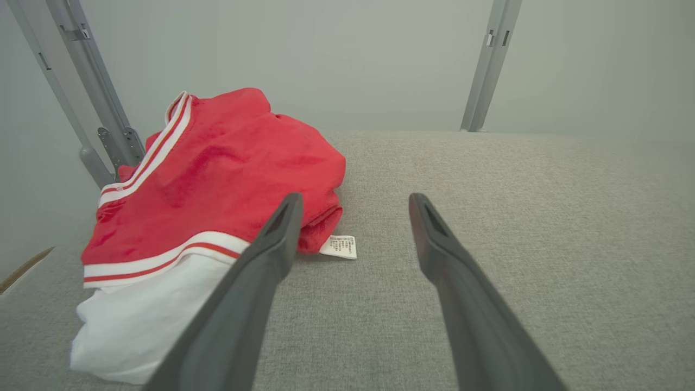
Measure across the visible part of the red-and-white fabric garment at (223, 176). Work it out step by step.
Actual size ≈ 22.0 cm
Edges: (100, 197), (342, 156)
Size in pixels = sqrt((342 - 100)^2 + (197 - 156)^2) = 245 px
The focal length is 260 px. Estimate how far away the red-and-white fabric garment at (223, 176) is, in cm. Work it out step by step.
Depth = focal length * actual size / size in pixels = 260 * 22.0 / 245 = 23.3 cm
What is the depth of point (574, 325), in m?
0.18
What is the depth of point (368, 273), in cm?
21.2
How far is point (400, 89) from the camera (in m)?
0.71
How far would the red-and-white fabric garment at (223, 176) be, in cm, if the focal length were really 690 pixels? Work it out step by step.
Depth = focal length * actual size / size in pixels = 690 * 22.0 / 245 = 62.0 cm
